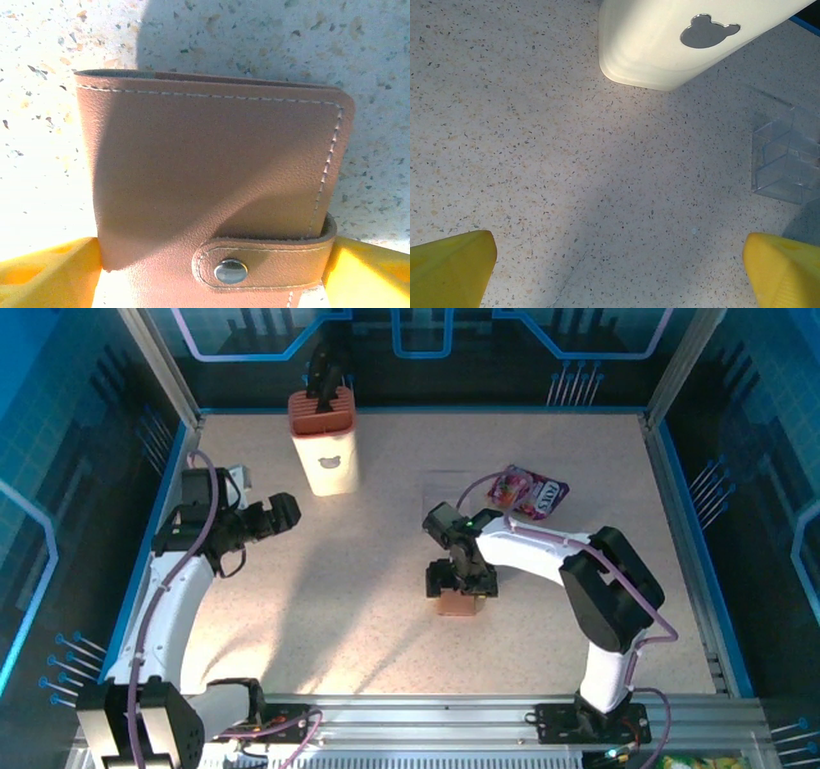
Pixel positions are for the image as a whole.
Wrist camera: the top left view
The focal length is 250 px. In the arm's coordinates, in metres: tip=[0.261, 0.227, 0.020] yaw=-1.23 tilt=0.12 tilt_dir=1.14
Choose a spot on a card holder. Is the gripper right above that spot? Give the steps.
Card holder: pixel (211, 167)
Where the gripper would land: (209, 249)
Gap right in the image ~ 0.002 m
Gap up in the image ~ 0.039 m
Image right, in the arm's axes = (cos(yaw), sin(yaw)) = (cos(-1.23), sin(-1.23)) = (0.334, -0.942)
Image up, in the arm's axes = (-sin(yaw), cos(yaw)) = (0.942, 0.334)
Move = gap right * image right + gap up * image up = 0.002 * (0.334, -0.942) + 0.039 * (0.942, 0.334) = (0.037, 0.011) m
Target = tip + move = (0.261, 0.227) + (0.037, 0.011) = (0.298, 0.238) m
Distance to move = sqrt(0.037**2 + 0.011**2) = 0.039 m
Lined up (within 0.02 m)? 0.039 >= 0.02, so no
